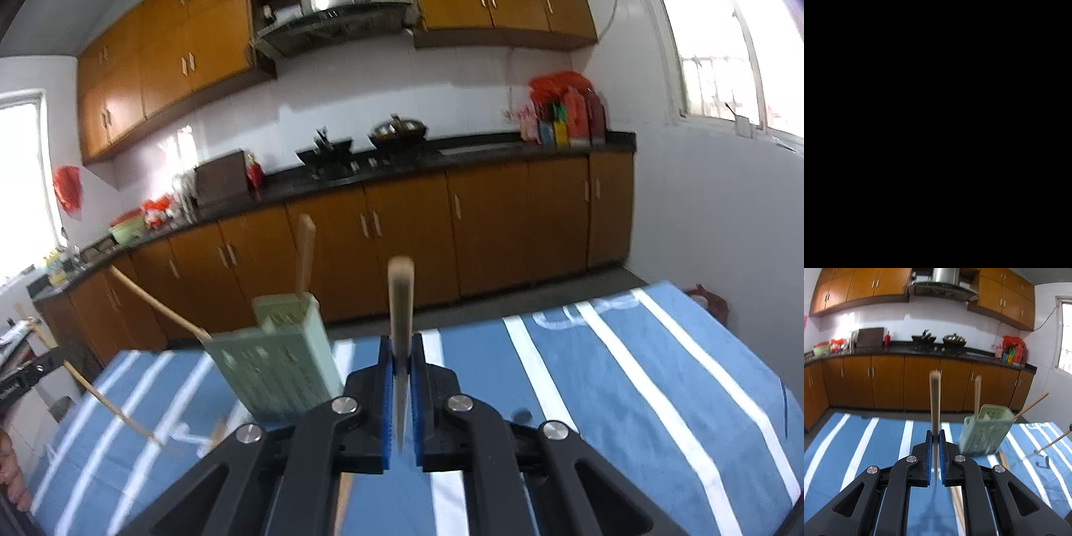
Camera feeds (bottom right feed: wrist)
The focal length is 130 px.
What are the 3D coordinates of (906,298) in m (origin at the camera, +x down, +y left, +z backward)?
(-1.325, 0.393, -1.199)

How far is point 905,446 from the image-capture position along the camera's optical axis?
0.348 m

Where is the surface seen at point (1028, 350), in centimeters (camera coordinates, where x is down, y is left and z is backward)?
(-87.5, -155.5, -164.8)

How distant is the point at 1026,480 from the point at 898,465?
394mm

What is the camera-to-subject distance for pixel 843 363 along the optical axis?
1.117m

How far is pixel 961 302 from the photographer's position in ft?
4.780

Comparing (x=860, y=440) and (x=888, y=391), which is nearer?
(x=860, y=440)

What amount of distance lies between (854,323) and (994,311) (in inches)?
79.83

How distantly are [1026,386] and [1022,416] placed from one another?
0.540 metres

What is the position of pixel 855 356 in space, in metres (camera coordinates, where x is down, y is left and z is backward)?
(-0.499, 0.904, -1.116)

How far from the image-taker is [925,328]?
5.237ft

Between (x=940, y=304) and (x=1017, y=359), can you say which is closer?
(x=940, y=304)

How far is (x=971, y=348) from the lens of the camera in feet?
5.979

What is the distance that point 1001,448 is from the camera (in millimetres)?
378

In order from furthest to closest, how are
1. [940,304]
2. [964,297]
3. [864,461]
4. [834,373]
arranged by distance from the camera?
[940,304], [964,297], [834,373], [864,461]

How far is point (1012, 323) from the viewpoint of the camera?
1502mm

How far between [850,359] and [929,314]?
1.232 metres

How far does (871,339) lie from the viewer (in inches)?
58.11

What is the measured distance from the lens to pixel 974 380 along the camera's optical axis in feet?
4.887

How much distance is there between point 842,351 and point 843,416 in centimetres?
143.0

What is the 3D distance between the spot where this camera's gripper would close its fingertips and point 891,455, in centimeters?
24.4

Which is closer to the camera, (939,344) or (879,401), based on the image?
(879,401)

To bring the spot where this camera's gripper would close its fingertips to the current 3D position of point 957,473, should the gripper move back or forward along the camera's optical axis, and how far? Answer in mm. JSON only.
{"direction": "back", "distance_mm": 61}

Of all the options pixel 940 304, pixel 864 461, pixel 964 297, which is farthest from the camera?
pixel 940 304

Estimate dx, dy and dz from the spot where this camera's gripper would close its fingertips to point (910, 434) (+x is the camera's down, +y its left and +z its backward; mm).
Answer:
(69, 85, -267)

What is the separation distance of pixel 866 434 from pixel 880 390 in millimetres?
1131

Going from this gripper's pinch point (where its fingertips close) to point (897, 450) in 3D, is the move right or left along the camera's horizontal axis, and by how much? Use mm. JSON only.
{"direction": "left", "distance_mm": 112}
